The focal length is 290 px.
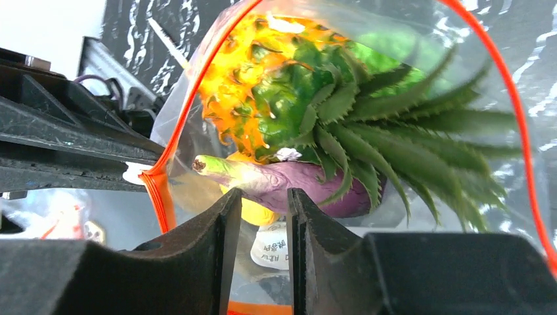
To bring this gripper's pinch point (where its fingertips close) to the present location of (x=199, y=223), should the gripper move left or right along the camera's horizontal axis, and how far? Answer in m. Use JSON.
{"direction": "left", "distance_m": 0.019}

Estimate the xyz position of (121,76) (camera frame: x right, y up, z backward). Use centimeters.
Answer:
(-31.0, 16.6, -55.8)

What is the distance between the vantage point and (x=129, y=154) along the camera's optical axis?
12.5 cm

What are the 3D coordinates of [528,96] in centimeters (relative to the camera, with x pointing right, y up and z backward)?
(19.9, 5.1, -22.4)

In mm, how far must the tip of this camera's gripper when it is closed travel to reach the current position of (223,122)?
44

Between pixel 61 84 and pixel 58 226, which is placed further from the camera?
pixel 58 226

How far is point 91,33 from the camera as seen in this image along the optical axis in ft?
1.998

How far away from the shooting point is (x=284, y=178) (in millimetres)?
147

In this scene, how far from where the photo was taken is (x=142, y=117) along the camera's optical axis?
46.7cm

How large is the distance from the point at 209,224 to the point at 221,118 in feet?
0.238

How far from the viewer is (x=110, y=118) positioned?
0.150 m

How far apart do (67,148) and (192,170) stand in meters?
0.052

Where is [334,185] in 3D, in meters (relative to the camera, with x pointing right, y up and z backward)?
(0.031, -0.014, -0.156)

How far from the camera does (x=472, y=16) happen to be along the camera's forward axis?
0.784 feet

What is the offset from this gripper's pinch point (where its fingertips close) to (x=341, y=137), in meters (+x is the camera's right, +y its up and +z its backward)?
(0.043, 0.030, -0.008)

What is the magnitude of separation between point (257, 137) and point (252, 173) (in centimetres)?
2.0

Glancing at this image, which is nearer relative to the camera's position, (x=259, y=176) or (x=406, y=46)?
(x=259, y=176)

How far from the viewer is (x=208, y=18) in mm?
411

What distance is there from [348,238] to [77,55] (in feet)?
2.494

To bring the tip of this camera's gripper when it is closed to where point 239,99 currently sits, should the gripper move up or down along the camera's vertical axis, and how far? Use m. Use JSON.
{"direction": "up", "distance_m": 0.050}

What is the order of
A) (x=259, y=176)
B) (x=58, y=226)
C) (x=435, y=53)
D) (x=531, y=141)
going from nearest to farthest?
1. (x=259, y=176)
2. (x=531, y=141)
3. (x=435, y=53)
4. (x=58, y=226)

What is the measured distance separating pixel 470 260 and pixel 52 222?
0.930m

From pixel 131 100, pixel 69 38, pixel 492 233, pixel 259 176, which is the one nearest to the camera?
pixel 492 233

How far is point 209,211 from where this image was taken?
0.110 m

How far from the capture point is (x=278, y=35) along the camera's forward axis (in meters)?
0.153

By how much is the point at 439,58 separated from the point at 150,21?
1.503ft

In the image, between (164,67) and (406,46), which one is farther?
(164,67)
